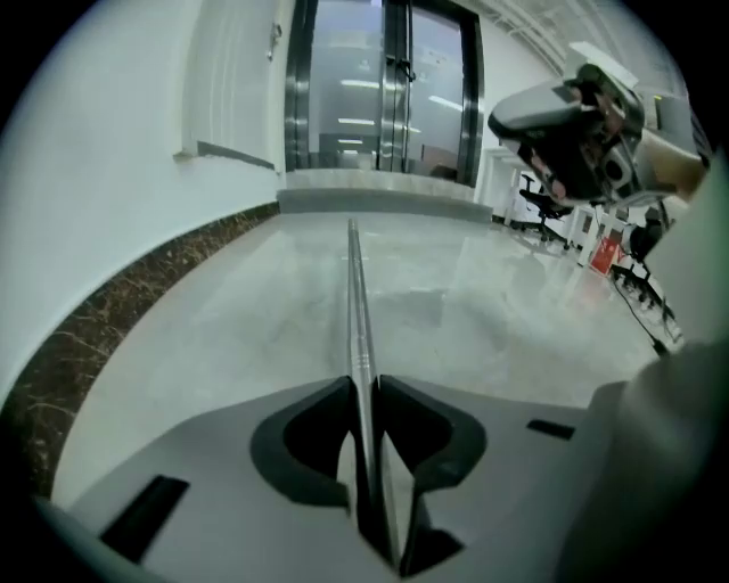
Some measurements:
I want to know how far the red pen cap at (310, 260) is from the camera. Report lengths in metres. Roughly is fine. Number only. Not in the image.
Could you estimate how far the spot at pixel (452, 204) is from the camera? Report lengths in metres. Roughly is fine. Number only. 1.4
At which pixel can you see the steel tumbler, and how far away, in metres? No steel tumbler in view.
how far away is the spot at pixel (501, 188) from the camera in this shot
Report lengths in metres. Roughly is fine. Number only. 1.6
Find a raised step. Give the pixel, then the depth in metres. (376, 203), 1.3m
